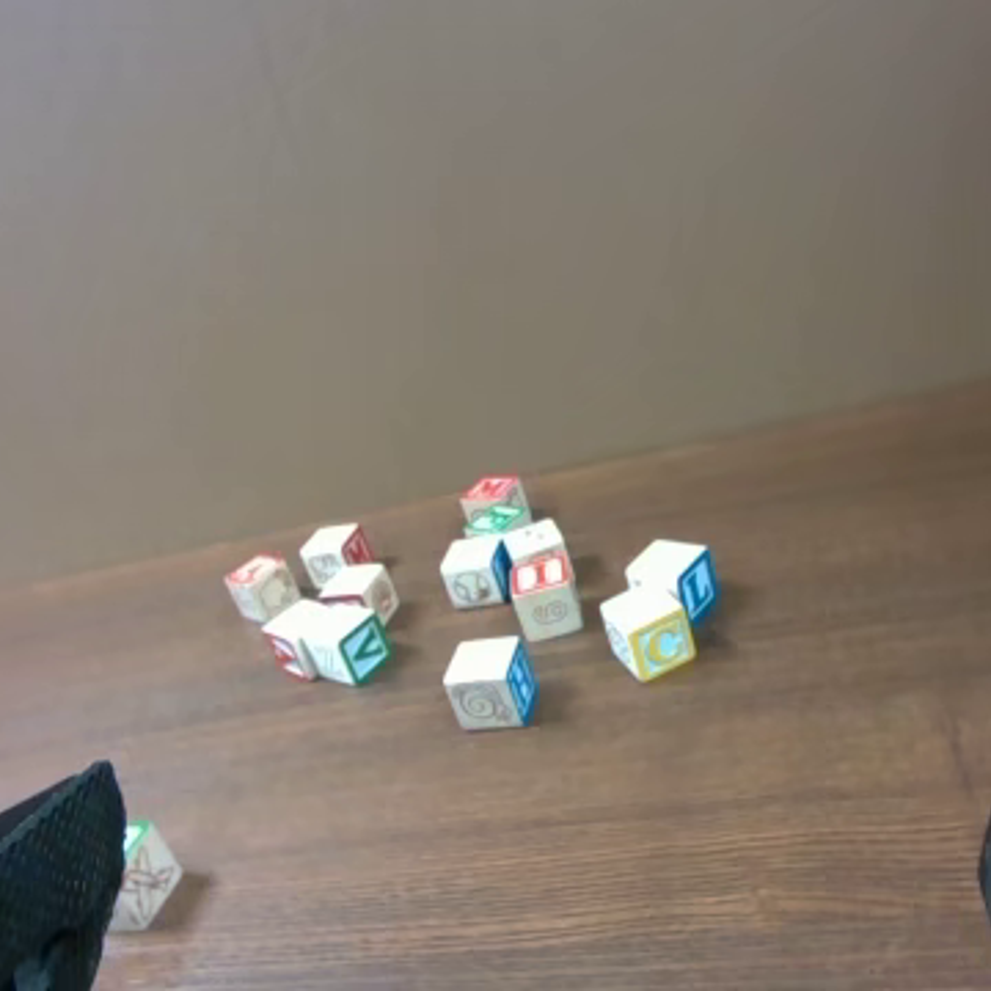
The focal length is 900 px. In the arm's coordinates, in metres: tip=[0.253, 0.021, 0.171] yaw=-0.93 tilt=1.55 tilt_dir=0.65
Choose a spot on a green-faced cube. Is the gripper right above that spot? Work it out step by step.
Green-faced cube: pixel (155, 871)
Spot straight below the gripper: below the picture
Gap right in the picture ≈ -0.221 m
Gap up in the picture ≈ 0.189 m
Picture right, in the arm's axes = (cos(yaw), sin(yaw)) = (cos(-0.93), sin(-0.93)) = (0.598, -0.802)
Picture up, in the arm's axes = (-sin(yaw), cos(yaw)) = (0.802, 0.598)
Move = gap right × picture right + gap up × picture up = -0.221 × (0.598, -0.802) + 0.189 × (0.802, 0.598) = (0.019, 0.290) m
Target = tip + move = (0.253, 0.021) + (0.019, 0.290) = (0.272, 0.311) m
Length of the move = √(0.019² + 0.290²) = 0.291 m
Lined up (within 0.02 m)? 0.291 ≥ 0.02, so no
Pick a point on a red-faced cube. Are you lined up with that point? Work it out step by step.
Red-faced cube: pixel (546, 601)
Spot straight below the gripper: below the picture
Gap right in the picture ≈ -0.051 m
Gap up in the picture ≈ 0.310 m
Picture right, in the arm's axes = (cos(yaw), sin(yaw)) = (cos(-0.93), sin(-0.93)) = (0.598, -0.802)
Picture up, in the arm's axes = (-sin(yaw), cos(yaw)) = (0.802, 0.598)
Move = gap right × picture right + gap up × picture up = -0.051 × (0.598, -0.802) + 0.310 × (0.802, 0.598) = (0.218, 0.226) m
Target = tip + move = (0.253, 0.021) + (0.218, 0.226) = (0.471, 0.247) m
Length of the move = √(0.218² + 0.226²) = 0.314 m
Lined up (within 0.02 m)? 0.314 ≥ 0.02, so no
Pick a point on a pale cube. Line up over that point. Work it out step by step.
Pale cube: pixel (645, 615)
Spot straight below the gripper: below the picture
Gap right in the picture ≈ -0.003 m
Gap up in the picture ≈ 0.268 m
Picture right, in the arm's axes = (cos(yaw), sin(yaw)) = (cos(-0.93), sin(-0.93)) = (0.598, -0.802)
Picture up, in the arm's axes = (-sin(yaw), cos(yaw)) = (0.802, 0.598)
Move = gap right × picture right + gap up × picture up = -0.003 × (0.598, -0.802) + 0.268 × (0.802, 0.598) = (0.213, 0.163) m
Target = tip + move = (0.253, 0.021) + (0.213, 0.163) = (0.466, 0.184) m
Length of the move = √(0.213² + 0.163²) = 0.268 m
Lined up before moving (within 0.02 m)? 0.268 ≥ 0.02, so no
